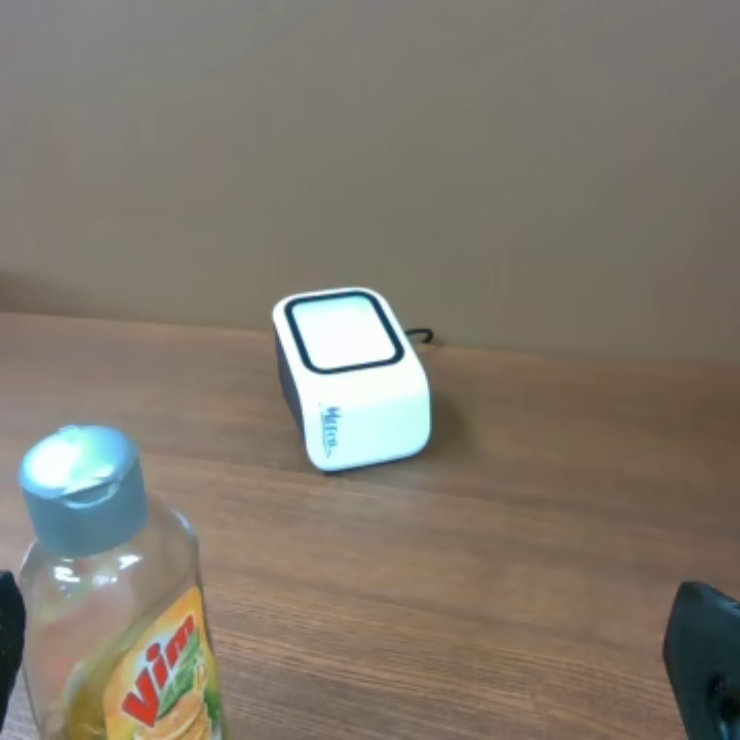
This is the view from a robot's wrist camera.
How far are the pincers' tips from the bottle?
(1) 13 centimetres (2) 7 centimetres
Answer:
(1)
